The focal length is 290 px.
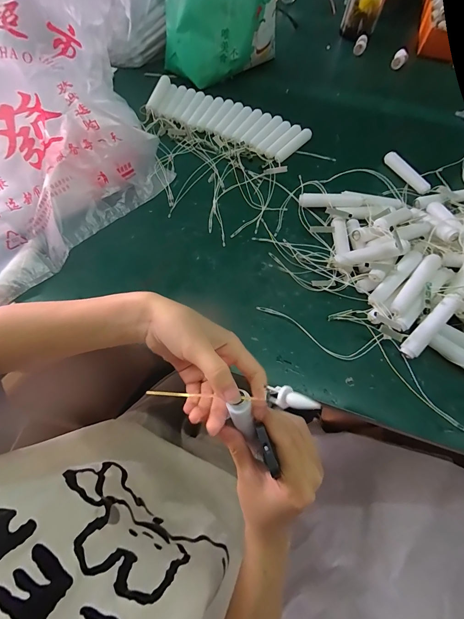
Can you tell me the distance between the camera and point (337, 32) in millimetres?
670

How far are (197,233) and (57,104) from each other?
10.43 inches

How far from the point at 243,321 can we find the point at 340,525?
1.712 ft

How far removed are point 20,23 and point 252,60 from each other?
417 mm

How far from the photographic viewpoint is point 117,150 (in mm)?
410

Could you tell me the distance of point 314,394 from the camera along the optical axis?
0.333 metres

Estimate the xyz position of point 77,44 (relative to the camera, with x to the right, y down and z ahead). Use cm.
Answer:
(-20.5, -35.2, 36.9)

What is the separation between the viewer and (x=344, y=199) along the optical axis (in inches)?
16.86

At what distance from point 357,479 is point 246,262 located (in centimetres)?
54.6

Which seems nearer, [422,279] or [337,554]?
[422,279]

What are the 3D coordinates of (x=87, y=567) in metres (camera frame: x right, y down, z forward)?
(-0.106, 0.187, 0.216)

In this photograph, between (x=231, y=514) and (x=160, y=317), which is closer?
(x=160, y=317)

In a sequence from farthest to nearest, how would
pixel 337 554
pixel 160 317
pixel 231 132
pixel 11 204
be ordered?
pixel 337 554
pixel 231 132
pixel 11 204
pixel 160 317

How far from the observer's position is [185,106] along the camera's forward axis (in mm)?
534

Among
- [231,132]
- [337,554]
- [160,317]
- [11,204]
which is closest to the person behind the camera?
[160,317]

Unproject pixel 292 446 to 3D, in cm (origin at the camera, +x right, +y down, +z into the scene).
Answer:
(4.5, 10.4, 23.1)

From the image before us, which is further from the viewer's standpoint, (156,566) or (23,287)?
(23,287)

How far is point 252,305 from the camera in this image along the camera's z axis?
0.374 meters

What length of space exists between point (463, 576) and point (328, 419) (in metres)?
0.673

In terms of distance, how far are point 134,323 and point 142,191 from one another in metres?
0.264

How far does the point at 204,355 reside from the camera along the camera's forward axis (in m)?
0.232

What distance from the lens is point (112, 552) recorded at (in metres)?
0.246

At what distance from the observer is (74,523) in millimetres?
244
